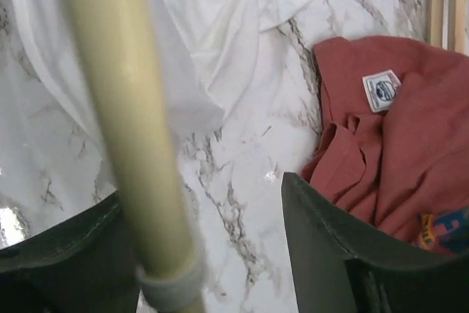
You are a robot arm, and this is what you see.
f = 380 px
### What lateral correction lines the TCP up with the cloth near <455, 143>? (Unit: m) Round it.
right 0.22 metres

### how far till the fingertips are even with the cloth near <455, 143>
(Unit: m) Round it.
0.14 metres

